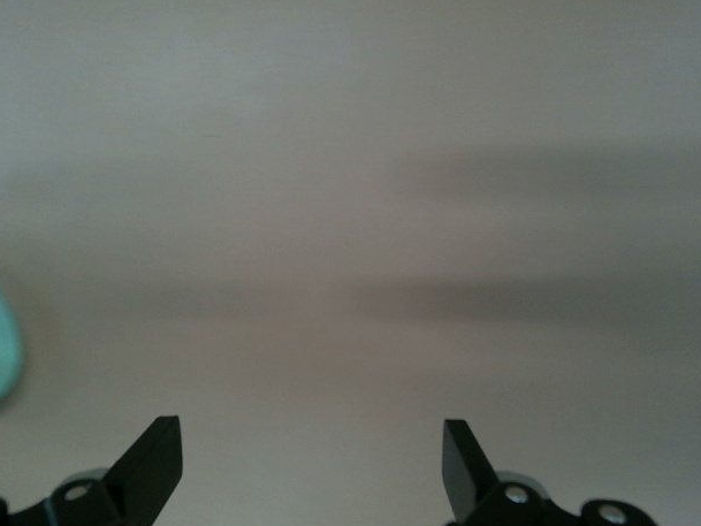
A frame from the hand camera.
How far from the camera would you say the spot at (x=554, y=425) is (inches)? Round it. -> 14
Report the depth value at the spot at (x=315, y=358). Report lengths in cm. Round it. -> 36
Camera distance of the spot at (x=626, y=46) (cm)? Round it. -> 26
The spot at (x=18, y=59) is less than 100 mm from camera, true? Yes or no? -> no
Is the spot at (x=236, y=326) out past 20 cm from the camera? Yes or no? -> yes
